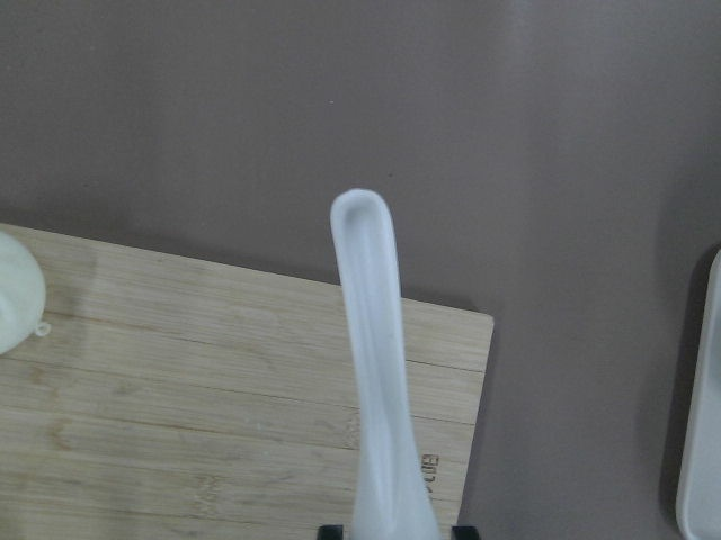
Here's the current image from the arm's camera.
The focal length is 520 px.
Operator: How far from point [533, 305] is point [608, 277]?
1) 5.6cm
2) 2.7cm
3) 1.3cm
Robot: 1
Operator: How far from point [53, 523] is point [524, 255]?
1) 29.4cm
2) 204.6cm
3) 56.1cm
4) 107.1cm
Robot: 1
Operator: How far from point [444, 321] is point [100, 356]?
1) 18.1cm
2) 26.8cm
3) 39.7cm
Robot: 1
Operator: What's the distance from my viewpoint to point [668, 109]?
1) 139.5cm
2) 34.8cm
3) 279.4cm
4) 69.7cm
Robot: 2
